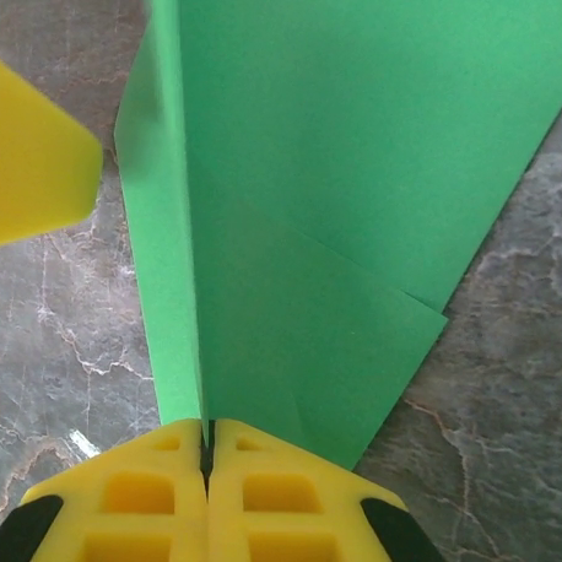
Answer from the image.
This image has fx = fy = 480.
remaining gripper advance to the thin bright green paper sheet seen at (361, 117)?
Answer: About 0.025 m
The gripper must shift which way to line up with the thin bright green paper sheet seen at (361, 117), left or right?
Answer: Right
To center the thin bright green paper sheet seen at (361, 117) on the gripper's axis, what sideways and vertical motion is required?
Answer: 0.028 m right and 0.058 m up
